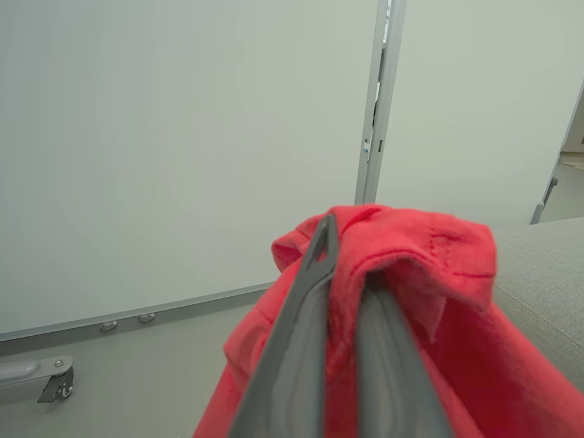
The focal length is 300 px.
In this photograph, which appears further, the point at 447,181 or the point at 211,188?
the point at 447,181

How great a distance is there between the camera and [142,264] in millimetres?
741

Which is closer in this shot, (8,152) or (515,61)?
(8,152)

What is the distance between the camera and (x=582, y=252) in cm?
52.1

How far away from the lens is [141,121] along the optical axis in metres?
0.621

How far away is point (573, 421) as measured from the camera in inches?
3.03

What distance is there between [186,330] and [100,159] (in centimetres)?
46.8

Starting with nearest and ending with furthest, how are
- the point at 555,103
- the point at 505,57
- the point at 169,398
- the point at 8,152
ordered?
the point at 8,152
the point at 169,398
the point at 505,57
the point at 555,103

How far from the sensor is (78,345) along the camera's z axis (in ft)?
2.544

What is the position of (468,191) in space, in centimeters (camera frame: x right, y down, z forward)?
(66.2, -10.4, 103.7)

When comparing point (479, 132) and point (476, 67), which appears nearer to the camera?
point (476, 67)

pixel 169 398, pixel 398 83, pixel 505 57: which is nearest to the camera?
pixel 169 398

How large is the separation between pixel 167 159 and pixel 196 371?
480 millimetres

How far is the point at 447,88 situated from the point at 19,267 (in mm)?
1143

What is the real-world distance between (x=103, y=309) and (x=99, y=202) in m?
0.270

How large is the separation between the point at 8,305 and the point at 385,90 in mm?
1005

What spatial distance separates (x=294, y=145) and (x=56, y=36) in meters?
0.481

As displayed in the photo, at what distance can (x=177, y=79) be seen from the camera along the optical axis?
61.0cm

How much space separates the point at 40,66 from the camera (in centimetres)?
53.4

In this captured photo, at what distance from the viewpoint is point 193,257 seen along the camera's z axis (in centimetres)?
77.8

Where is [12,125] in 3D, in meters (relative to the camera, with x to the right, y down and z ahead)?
(-0.489, -0.164, 0.556)

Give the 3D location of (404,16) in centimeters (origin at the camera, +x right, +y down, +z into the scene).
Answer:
(28.4, -51.7, 70.3)

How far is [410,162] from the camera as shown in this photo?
35.10 inches
